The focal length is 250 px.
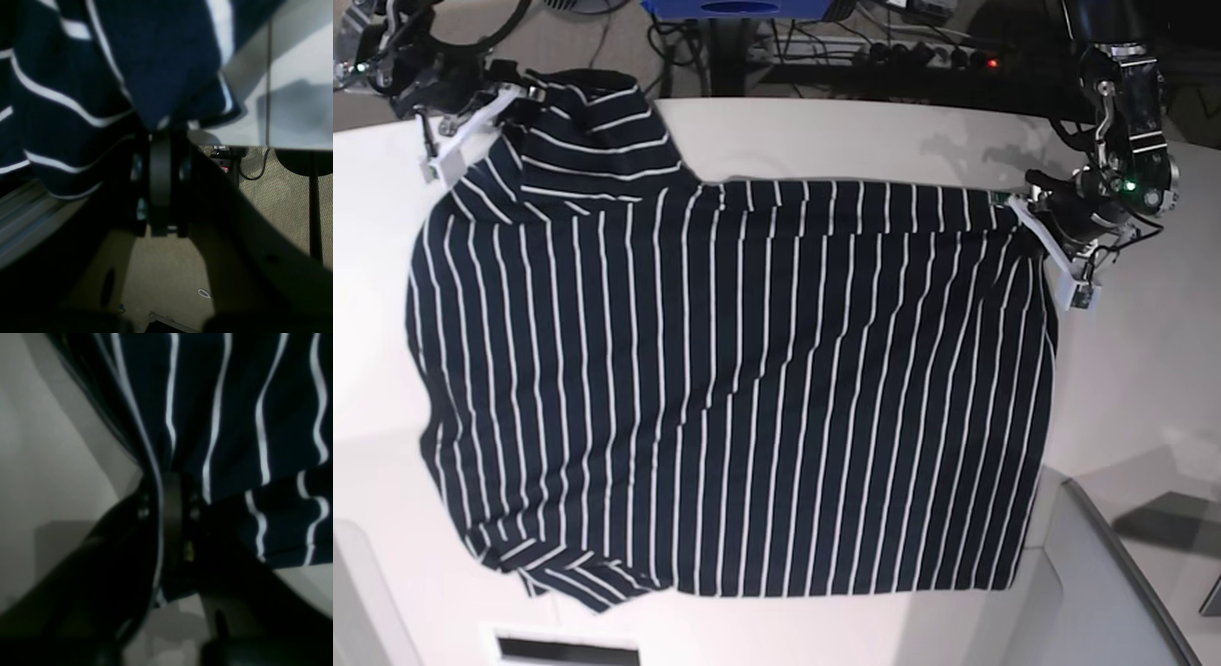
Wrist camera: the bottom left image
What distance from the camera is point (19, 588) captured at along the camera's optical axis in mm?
139

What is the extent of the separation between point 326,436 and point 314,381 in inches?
1.15

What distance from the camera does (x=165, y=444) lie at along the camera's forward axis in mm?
116

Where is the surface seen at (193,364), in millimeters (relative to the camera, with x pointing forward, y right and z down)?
(114, 12, -61)

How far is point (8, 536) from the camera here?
0.437ft

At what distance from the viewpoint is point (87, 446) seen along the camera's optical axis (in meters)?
0.123

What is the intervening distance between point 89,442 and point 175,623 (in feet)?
0.356

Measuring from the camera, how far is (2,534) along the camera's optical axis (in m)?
0.133

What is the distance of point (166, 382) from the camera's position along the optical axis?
0.367 ft

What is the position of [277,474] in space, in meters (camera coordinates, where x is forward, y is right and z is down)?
(0.135, 0.059, -0.013)

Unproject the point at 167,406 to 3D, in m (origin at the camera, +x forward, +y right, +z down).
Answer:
(0.114, 0.000, -0.042)

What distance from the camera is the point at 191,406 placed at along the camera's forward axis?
117 mm

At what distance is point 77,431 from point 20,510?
0.051m

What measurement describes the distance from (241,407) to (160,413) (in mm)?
41

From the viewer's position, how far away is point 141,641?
0.473 ft

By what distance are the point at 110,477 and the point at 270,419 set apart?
8.6cm

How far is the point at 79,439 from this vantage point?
0.401 feet

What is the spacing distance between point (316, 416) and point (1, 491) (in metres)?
0.168
